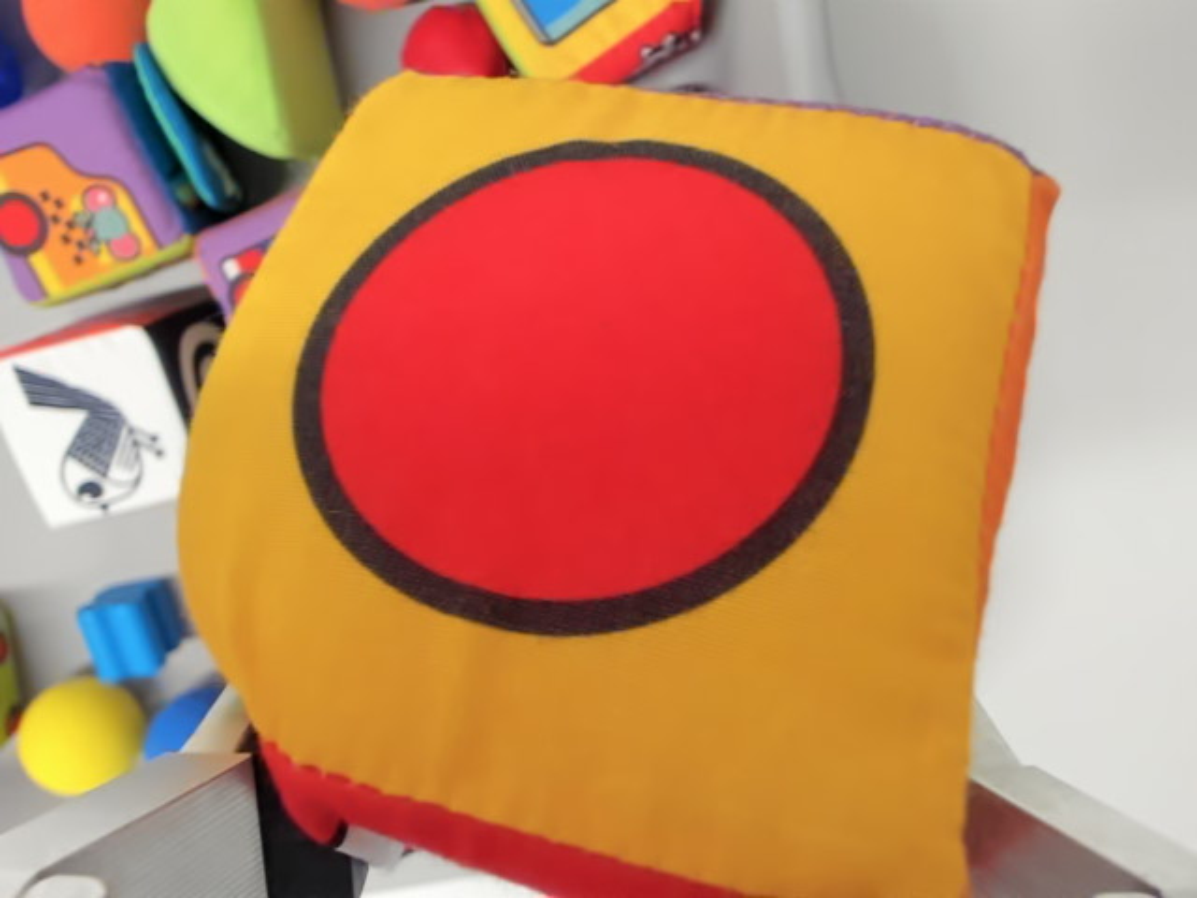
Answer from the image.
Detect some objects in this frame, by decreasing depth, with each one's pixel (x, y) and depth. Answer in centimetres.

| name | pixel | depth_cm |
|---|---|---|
| blue ball | [178, 719] | 49.7 |
| yellow ball | [77, 736] | 49.5 |
| blue plastic block | [129, 631] | 49.4 |
| blue ball | [12, 86] | 42.5 |
| white cube with bird | [94, 416] | 41.3 |
| red ball | [446, 40] | 40.2 |

